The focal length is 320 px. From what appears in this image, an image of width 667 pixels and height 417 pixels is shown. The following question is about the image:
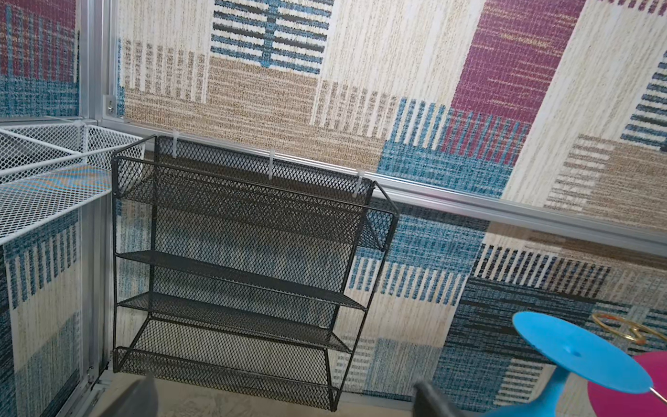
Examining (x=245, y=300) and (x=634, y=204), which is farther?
(x=634, y=204)

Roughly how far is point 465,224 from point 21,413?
710 millimetres

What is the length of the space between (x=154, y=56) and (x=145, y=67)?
0.063 ft

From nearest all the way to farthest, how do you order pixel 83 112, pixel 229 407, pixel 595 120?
pixel 83 112, pixel 229 407, pixel 595 120

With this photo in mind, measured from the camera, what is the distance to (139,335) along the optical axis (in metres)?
0.476

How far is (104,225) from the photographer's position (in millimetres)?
472

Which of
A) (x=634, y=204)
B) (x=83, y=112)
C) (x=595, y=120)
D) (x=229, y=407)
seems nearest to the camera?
(x=83, y=112)

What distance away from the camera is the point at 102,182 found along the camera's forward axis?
1.073 ft

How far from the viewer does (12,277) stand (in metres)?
0.323

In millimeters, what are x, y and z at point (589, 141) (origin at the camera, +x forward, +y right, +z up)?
(569, 392, 97)

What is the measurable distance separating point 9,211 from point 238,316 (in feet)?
1.189

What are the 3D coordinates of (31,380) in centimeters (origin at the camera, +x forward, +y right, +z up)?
(37.8, -41.3, -22.1)

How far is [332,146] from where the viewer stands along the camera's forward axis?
0.508 meters

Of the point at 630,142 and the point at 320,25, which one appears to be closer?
the point at 320,25

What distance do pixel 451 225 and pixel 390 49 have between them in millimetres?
285

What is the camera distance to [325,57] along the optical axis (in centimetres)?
46.6

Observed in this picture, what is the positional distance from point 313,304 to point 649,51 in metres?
0.602

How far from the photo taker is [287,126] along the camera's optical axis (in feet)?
1.599

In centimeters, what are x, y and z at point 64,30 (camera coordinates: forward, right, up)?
(35.8, -33.3, 20.7)

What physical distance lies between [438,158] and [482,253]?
0.618 ft

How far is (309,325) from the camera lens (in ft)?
1.837

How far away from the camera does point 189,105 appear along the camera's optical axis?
456mm
